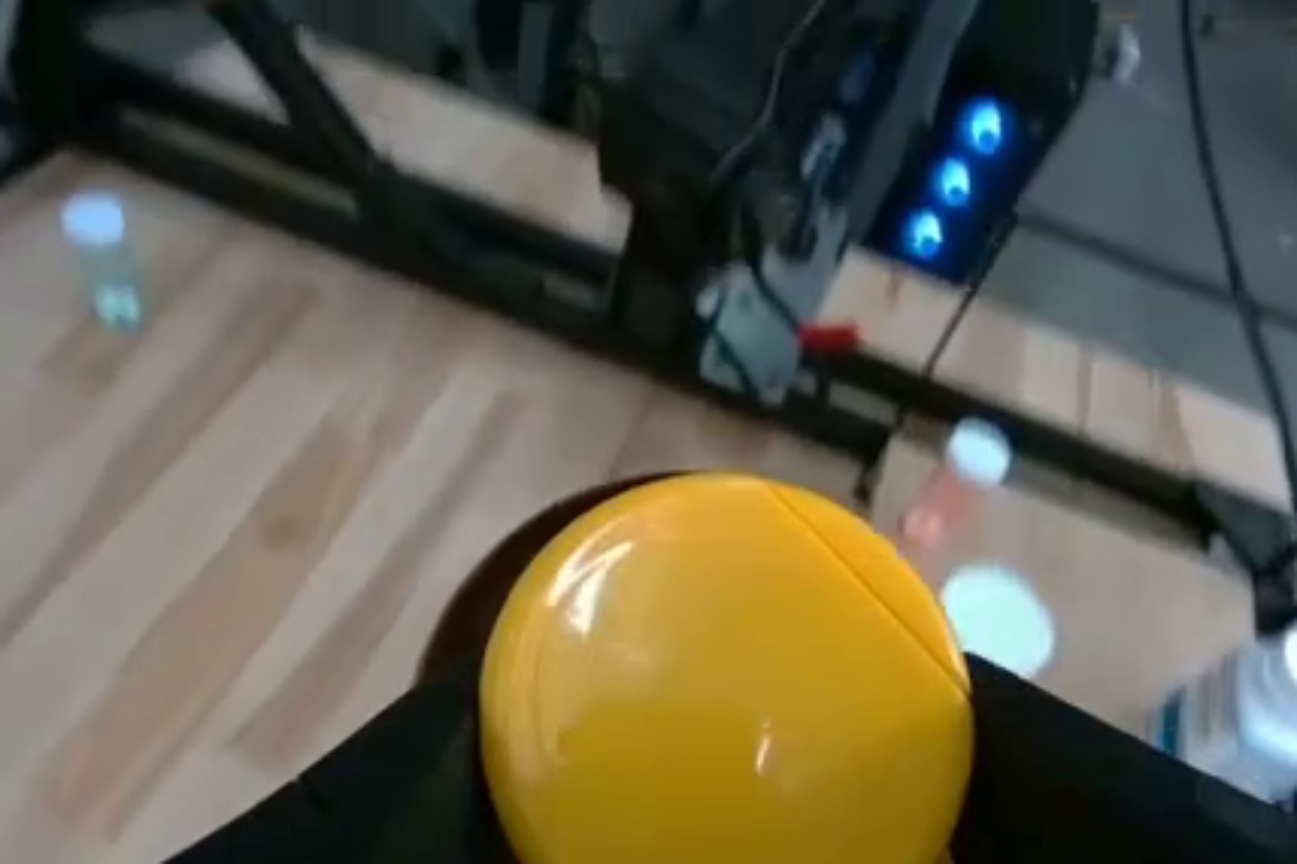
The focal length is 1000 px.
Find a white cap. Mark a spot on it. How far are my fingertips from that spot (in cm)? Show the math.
Where the fingertips would meet: at (748, 711), depth ~ 10.9 cm
White cap: at (1001, 619), depth ~ 36.3 cm
Forward = object depth - fingertip depth = 36.3 - 10.9 = 25.4 cm
Right of the fingertips ~ 11.7 cm
Down from the fingertips ~ 1.0 cm
Distance = sqrt(forward**2 + right**2 + down**2) = sqrt(25.4**2 + 11.7**2 + 1.0**2) = 28.0 cm
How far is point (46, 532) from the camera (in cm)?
42.9
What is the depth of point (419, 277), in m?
0.56
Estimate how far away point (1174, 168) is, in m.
2.54
